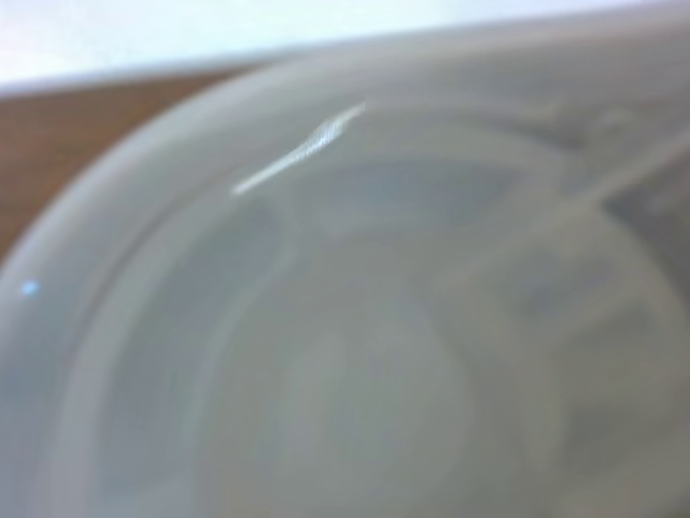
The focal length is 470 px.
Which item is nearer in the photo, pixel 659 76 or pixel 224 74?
pixel 659 76

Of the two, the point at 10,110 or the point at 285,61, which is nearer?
the point at 285,61

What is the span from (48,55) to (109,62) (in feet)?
0.148

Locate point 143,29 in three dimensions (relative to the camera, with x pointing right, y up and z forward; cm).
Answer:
(-14.5, 16.5, 33.7)

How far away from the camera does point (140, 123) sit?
347mm

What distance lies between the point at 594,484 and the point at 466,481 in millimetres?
46

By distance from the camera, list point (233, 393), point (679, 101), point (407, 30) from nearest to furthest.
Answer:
point (233, 393), point (679, 101), point (407, 30)

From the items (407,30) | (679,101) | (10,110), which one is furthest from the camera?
(10,110)

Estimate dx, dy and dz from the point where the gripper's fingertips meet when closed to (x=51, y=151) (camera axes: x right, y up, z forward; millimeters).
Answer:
(-222, 114, 258)

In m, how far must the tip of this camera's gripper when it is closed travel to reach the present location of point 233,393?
0.091

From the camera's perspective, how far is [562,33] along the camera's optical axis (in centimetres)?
30.5

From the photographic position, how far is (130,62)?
0.365 m

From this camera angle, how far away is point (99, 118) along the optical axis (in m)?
0.358

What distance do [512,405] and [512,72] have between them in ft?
0.732

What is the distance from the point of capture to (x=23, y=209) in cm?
33.4

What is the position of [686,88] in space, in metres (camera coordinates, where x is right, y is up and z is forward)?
(0.205, 0.102, 0.270)

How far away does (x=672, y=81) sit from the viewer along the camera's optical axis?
0.900 ft

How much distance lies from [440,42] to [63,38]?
0.900 feet

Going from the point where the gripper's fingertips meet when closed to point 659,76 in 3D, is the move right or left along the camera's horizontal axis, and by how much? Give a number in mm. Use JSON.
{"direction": "right", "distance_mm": 190}

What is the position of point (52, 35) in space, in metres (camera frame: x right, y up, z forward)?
(-0.213, 0.163, 0.343)

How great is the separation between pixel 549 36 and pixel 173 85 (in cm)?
27.4

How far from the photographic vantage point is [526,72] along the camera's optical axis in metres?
0.298

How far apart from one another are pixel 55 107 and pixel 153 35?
104mm

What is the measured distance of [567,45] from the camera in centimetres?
30.1

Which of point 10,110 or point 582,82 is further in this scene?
point 10,110

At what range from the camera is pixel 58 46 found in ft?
1.158
